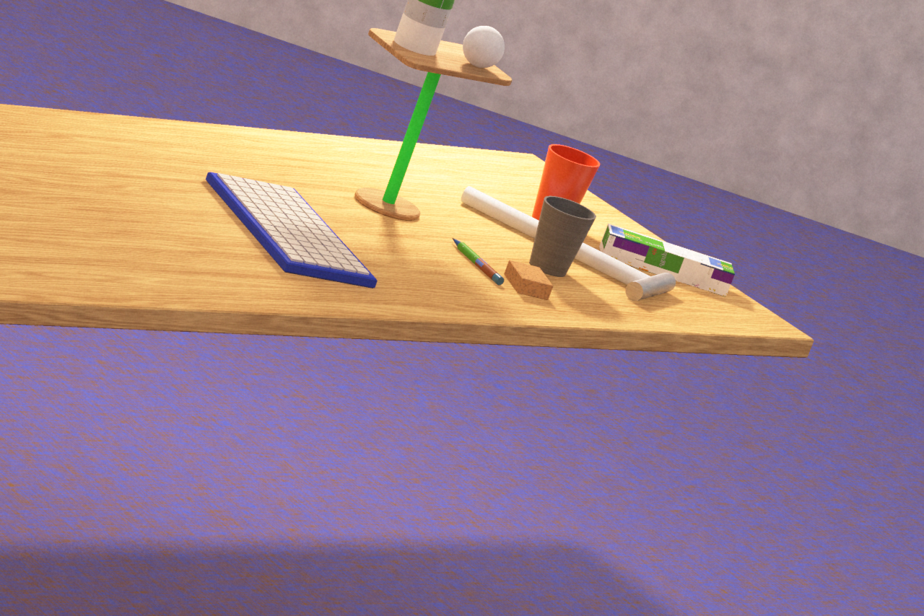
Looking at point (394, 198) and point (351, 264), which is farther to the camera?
point (394, 198)

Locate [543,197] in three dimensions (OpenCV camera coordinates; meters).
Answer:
(0.116, -0.157, 5.129)

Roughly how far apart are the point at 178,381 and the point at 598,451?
0.81 metres

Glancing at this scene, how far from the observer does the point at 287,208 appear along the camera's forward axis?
4731 mm

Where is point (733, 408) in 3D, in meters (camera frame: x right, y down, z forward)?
(0.505, 0.187, 6.734)

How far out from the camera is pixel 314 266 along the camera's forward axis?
4.55 m

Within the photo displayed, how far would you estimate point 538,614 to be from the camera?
5.46 metres

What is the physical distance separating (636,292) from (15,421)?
3.508 ft

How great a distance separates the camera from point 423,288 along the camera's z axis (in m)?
4.67

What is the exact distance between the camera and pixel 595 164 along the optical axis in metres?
5.14

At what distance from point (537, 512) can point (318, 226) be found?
50.33 inches

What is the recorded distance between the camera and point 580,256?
16.457 feet

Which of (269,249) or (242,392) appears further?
(242,392)

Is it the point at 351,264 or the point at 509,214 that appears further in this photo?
the point at 509,214

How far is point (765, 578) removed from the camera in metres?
5.94

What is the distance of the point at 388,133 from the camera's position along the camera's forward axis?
25.269ft

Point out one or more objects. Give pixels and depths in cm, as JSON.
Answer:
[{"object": "marker", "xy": [479, 262], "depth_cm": 483.0}, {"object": "hammer", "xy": [585, 254], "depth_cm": 501.2}]

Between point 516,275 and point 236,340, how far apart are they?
141.3 centimetres
